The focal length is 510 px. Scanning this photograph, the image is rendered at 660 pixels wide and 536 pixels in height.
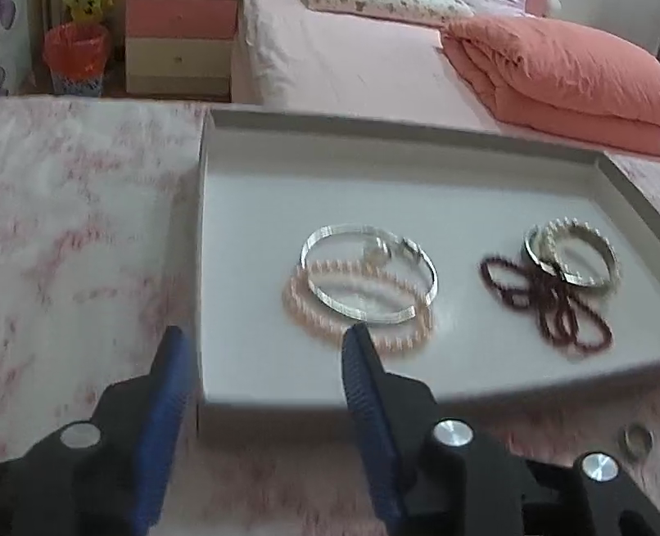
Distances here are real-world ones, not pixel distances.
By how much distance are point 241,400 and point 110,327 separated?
0.280 ft

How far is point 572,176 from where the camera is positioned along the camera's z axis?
0.380 metres

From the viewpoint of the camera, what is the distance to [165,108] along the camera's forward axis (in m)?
0.357

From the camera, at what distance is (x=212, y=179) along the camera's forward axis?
296 millimetres

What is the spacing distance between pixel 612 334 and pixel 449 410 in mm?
142

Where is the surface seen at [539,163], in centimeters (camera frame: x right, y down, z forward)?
(16.8, -7.9, 37.0)

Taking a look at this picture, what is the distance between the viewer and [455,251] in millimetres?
293

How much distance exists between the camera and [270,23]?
1431 millimetres

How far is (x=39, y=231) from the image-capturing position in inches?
9.40

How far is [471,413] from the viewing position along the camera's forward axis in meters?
0.191

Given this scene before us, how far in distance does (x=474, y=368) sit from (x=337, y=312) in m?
0.072

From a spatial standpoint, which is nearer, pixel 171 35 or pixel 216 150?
pixel 216 150

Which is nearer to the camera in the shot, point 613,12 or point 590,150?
point 590,150

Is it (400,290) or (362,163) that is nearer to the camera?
(400,290)

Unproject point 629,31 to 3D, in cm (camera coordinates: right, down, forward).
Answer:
(184.6, -132.8, 237.5)

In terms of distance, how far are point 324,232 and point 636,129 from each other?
4.459 feet

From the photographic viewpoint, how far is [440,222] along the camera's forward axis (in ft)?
1.018

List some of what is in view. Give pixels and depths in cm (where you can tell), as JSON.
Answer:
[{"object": "metal bracelet", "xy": [571, 249]}, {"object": "pink pearl bracelet", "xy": [319, 322]}, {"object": "ring", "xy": [637, 439]}, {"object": "grey tray", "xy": [268, 217], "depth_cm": 28.2}, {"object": "bed", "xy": [350, 53], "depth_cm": 135.2}, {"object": "dark red bead strand", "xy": [547, 307]}]
